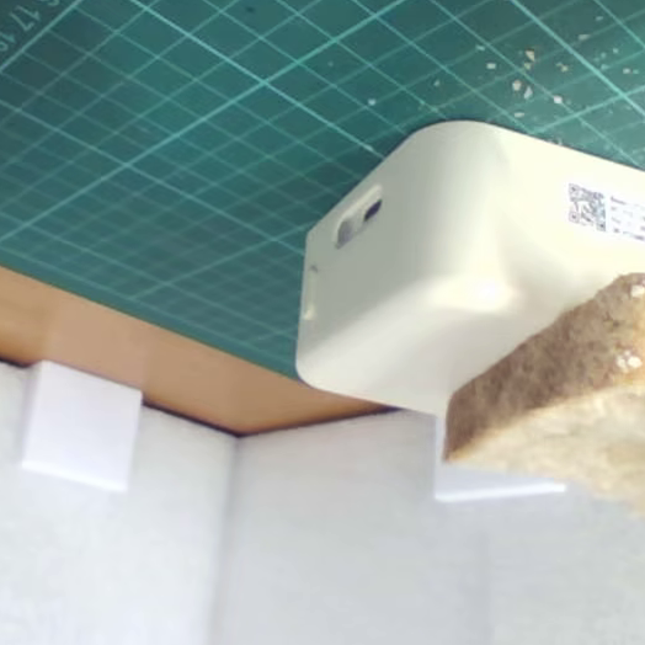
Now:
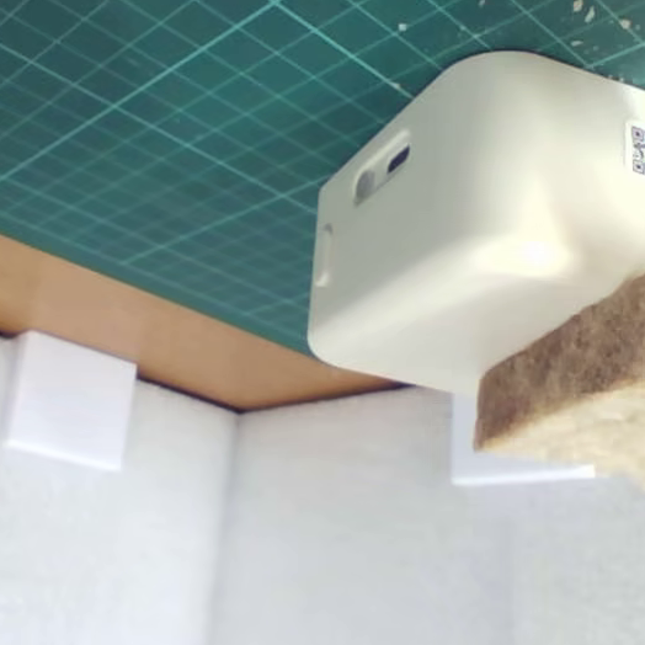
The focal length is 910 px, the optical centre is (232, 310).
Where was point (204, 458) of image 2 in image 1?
[206, 478]
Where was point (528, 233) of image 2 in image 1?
[479, 274]
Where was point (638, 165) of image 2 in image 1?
[573, 215]
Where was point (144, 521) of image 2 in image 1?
[149, 539]
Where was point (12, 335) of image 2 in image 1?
[27, 365]
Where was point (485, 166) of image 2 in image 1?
[442, 219]
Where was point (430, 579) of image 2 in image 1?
[415, 588]
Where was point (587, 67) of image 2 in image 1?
[530, 133]
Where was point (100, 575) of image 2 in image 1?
[108, 589]
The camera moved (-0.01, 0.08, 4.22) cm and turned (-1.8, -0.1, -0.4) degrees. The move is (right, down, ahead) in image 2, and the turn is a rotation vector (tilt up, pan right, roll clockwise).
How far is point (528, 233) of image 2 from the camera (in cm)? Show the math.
Same point in image 1: (479, 274)
Lens distortion: small
With the camera's turn undone = (479, 274) rotated by (1.8, 0.1, 0.4) degrees = (481, 247)
Parallax in x = 481 - 528 = -47 px
Pixels from centre = 481 - 232 = 249 px
Depth = (focal length * move right - pixels from centre * move ahead) / parallax = (910 * (-0.01) - 249 * 4.22) / (-47) = (-9.1 - 1050.78) / (-47) = -1059.88 / (-47) = 22.6 cm
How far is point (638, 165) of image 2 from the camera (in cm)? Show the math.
Same point in image 1: (573, 215)
Lens distortion: small
With the camera's turn undone = (573, 215) rotated by (1.8, 0.1, 0.4) degrees = (577, 188)
Parallax in x = 577 - 638 = -61 px
Pixels from centre = 577 - 232 = 345 px
Depth = (focal length * move right - pixels from centre * move ahead) / parallax = (910 * (-0.01) - 345 * 4.22) / (-61) = (-9.1 - 1455.9) / (-61) = -1465 / (-61) = 24.0 cm
